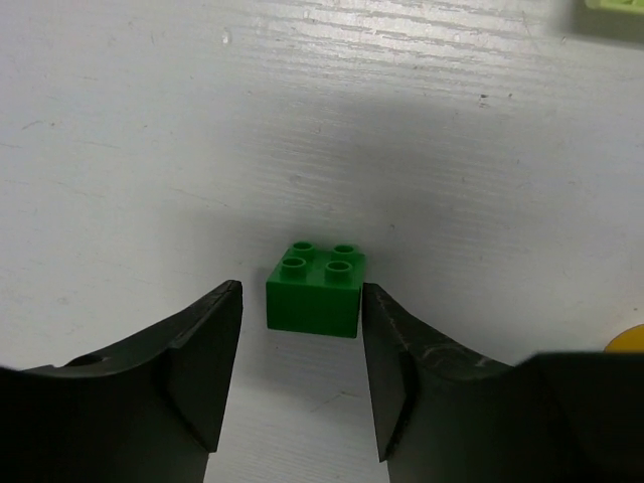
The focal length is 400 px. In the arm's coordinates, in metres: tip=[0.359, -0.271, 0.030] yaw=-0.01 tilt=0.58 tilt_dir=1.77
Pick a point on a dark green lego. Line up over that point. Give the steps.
Dark green lego: at (314, 287)
Where the gripper would land: (300, 289)
Error right in the image ~ 0.008 m
Error up in the image ~ 0.008 m
Image right, in the arm's axes = (cos(yaw), sin(yaw)) = (cos(-0.01), sin(-0.01)) = (1.000, -0.010)
Image up, in the arm's axes = (-sin(yaw), cos(yaw)) = (0.010, 1.000)
Move = error right * image right + error up * image up = 0.008 * (1.000, -0.010) + 0.008 * (0.010, 1.000) = (0.008, 0.008) m
Target = tip + move = (0.359, -0.271) + (0.008, 0.008) = (0.367, -0.263) m
Distance to move = sqrt(0.008**2 + 0.008**2) = 0.011 m
Lined up to begin with (within 0.02 m)? 0.011 < 0.02, so yes
